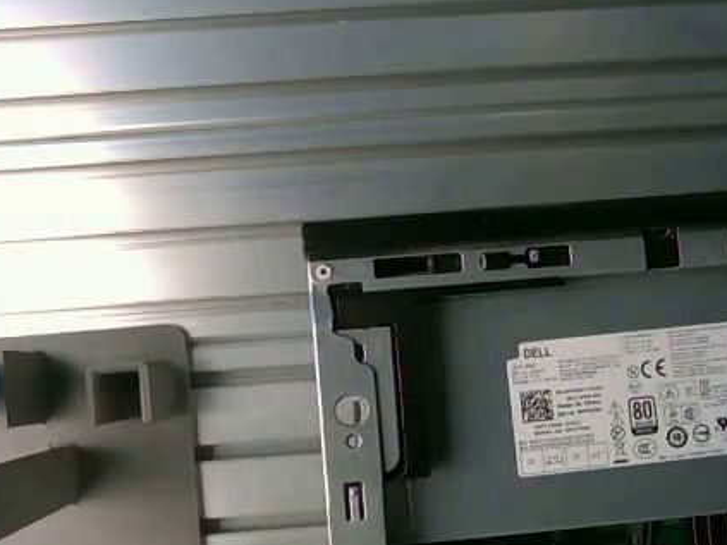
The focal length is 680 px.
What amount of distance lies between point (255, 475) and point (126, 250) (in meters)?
0.143

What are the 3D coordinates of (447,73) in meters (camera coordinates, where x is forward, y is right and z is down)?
(0.393, 0.047, -0.111)

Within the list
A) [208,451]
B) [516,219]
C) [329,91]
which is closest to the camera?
[516,219]

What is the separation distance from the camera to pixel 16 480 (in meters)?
0.288

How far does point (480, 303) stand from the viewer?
0.712 ft

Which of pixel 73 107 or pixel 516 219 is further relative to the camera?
pixel 73 107

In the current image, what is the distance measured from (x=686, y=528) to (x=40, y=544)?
0.342 metres

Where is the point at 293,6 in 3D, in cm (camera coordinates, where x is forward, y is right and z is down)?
(39.6, -4.0, -14.9)

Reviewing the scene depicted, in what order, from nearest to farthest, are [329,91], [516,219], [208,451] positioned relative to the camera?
[516,219], [208,451], [329,91]

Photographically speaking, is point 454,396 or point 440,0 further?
point 440,0

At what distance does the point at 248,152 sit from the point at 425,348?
0.691 feet

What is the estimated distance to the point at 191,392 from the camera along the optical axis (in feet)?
1.205

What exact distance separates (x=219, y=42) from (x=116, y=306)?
15.9 cm

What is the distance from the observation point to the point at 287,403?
0.368 m

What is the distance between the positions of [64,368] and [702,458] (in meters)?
0.309

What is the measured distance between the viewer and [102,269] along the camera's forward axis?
375mm

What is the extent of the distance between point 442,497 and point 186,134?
0.260m

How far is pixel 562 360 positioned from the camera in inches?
8.50

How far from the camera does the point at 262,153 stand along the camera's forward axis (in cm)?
38.5

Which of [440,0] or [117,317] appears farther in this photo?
[440,0]

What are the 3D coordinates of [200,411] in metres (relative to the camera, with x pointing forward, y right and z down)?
(0.366, -0.089, 0.076)

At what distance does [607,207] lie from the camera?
213 mm

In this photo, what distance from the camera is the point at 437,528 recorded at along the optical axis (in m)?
0.208
